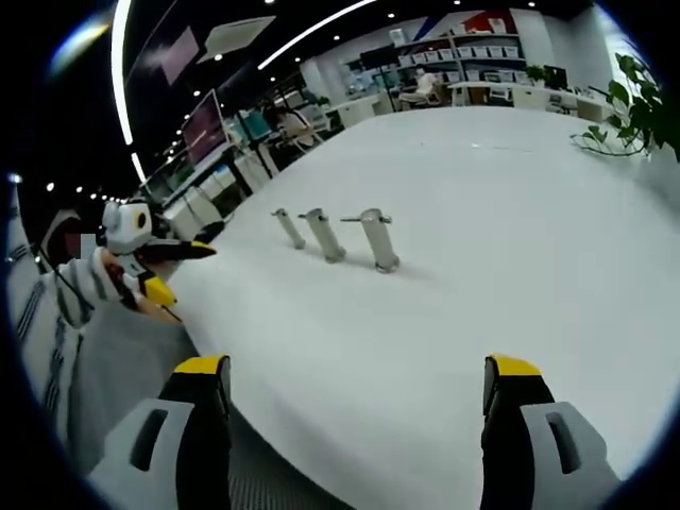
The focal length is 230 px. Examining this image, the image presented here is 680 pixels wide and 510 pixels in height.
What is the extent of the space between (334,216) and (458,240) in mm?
196

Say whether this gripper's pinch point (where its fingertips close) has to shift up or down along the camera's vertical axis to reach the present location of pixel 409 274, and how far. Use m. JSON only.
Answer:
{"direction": "up", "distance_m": 0.047}

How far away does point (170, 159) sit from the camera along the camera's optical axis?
3399 millimetres

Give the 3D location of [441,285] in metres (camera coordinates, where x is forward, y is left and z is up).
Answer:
(0.192, -0.082, -0.023)

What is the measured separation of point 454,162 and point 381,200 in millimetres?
169

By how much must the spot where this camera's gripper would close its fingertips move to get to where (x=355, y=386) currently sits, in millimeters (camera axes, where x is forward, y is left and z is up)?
(28, 1, -35)

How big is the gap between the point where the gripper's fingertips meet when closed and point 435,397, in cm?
6.3

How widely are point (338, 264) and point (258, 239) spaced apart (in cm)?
20.9

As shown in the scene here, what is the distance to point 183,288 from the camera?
386mm

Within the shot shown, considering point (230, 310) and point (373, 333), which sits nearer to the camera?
point (373, 333)

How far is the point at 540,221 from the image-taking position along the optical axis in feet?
0.63

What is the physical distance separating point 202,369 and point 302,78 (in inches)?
244.19

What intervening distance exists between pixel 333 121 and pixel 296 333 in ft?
12.62

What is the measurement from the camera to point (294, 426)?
0.14m

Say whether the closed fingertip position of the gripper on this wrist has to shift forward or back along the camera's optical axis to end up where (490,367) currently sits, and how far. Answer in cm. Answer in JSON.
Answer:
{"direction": "back", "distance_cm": 4.3}

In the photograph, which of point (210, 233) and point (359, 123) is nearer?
point (210, 233)

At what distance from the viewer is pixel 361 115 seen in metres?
2.94

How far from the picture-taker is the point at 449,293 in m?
0.18

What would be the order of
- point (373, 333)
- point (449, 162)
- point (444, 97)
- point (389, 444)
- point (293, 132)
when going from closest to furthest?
point (389, 444) → point (373, 333) → point (449, 162) → point (293, 132) → point (444, 97)

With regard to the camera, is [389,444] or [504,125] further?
[504,125]

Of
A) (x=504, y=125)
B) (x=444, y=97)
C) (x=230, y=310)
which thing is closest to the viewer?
(x=230, y=310)

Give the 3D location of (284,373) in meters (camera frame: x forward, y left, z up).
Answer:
(0.180, 0.061, -0.104)

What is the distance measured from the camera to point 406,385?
14.1 cm

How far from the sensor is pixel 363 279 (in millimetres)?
231

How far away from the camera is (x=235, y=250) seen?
401 mm

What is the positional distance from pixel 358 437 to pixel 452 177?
0.36 metres

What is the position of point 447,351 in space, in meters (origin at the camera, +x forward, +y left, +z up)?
(0.148, -0.072, -0.069)
